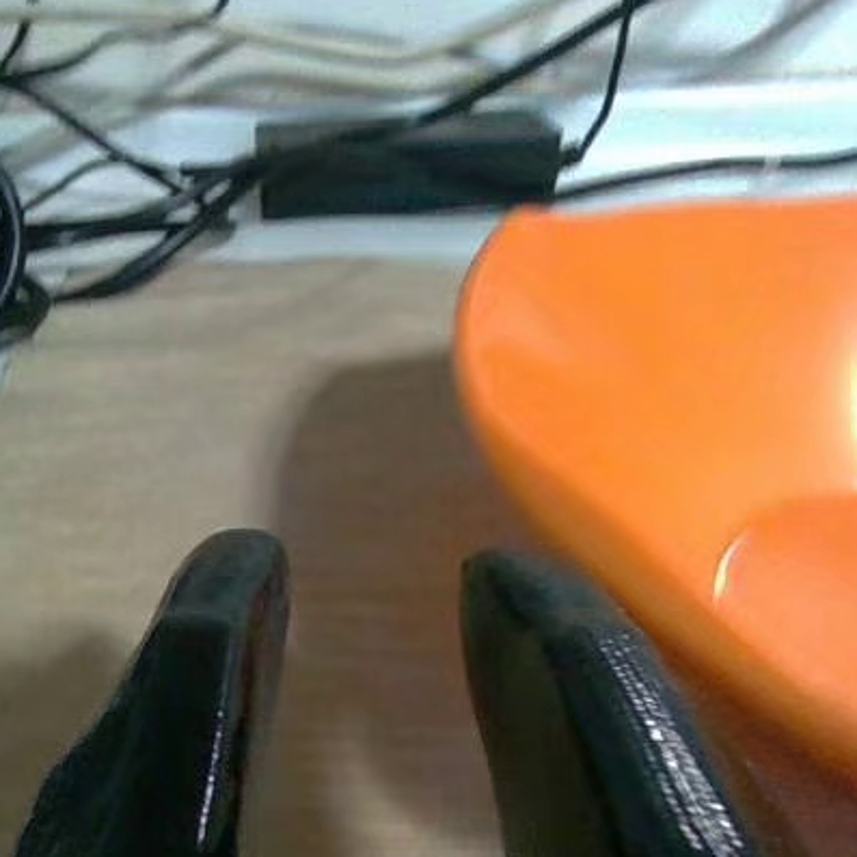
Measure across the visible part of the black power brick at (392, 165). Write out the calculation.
Physical size ≈ 12.7 cm
Opposite edges: (276, 172), (561, 156)
Size in pixels = √((561 - 276)² + (172 - 156)²) = 285 px
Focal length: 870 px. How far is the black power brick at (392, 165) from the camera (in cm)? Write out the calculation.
Depth = focal length · physical size / size in pixels = 870 · 12.7 / 285 = 38.8 cm
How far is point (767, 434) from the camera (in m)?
0.201
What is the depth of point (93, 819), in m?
0.061
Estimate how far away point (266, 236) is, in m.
0.369
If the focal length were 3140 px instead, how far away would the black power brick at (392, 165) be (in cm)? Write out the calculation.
Depth = focal length · physical size / size in pixels = 3140 · 12.7 / 285 = 139.9 cm
